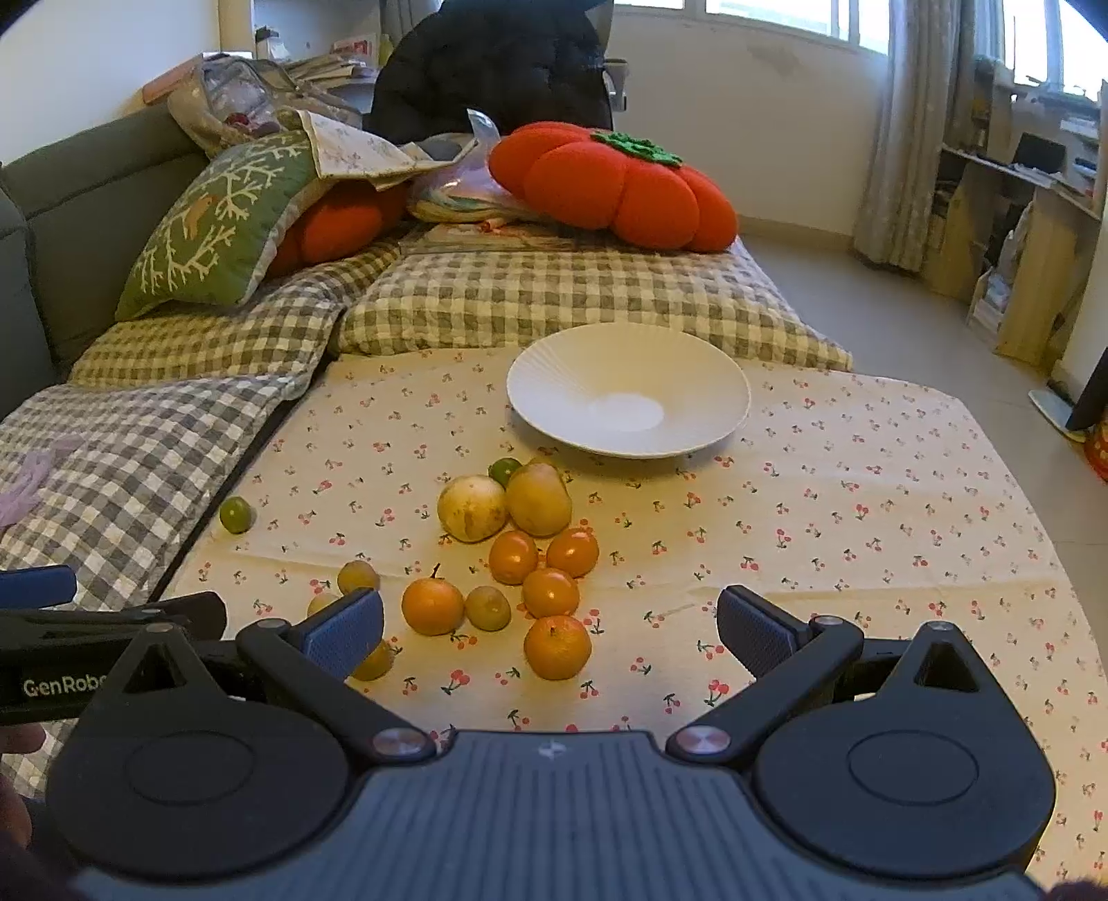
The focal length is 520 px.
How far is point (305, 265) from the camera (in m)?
0.667
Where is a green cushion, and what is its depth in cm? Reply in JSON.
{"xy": [217, 239], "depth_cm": 50.6}
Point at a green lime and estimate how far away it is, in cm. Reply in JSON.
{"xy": [236, 514], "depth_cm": 36.8}
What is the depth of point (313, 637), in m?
0.090
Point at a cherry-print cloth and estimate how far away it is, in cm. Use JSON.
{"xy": [859, 498], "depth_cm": 38.5}
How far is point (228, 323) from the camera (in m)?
0.545
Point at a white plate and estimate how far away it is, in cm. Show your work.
Pixel: (617, 389)
Edges: (507, 390), (749, 390)
Span in pixels = 749 − 507 = 242 px
Actual span ≈ 21.2 cm
Distance from the camera = focal length × actual span ÷ span in pixels = 520 × 21.2 ÷ 242 = 45.6 cm
